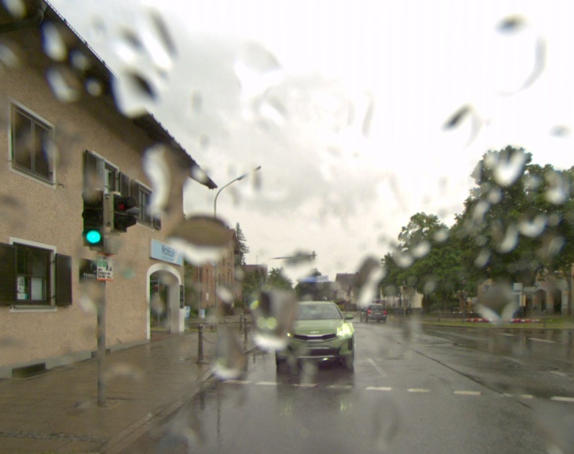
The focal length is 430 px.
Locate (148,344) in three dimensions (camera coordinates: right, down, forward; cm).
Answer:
(-452, 395, 1411)

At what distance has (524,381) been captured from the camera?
7656 millimetres

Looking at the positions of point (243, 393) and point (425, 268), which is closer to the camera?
point (243, 393)

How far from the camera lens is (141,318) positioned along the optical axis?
1370cm

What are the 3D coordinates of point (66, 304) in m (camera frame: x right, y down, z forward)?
(-4.91, 1.80, 9.85)

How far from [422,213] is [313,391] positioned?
60530 millimetres

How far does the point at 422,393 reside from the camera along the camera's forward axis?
687cm

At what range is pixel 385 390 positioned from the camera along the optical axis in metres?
7.14

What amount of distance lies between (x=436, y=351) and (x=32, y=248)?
35.6 ft

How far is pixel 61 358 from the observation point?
963 cm

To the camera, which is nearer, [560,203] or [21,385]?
[21,385]

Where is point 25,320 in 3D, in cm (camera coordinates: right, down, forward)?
(-514, 189, 869)

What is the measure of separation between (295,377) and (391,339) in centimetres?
902

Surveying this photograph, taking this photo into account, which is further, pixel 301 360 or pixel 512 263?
pixel 512 263

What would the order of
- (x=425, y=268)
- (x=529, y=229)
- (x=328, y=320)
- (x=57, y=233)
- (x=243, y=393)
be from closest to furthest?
(x=243, y=393) → (x=57, y=233) → (x=328, y=320) → (x=529, y=229) → (x=425, y=268)

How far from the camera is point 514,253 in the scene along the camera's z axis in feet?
94.3

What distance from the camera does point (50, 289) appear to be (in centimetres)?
959

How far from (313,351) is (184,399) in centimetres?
286

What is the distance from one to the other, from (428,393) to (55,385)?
6.96 metres

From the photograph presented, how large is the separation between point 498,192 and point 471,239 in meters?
4.05

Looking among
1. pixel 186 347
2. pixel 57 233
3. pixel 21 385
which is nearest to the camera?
pixel 21 385

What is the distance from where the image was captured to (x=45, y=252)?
9.51 m

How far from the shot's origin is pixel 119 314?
12.4 m
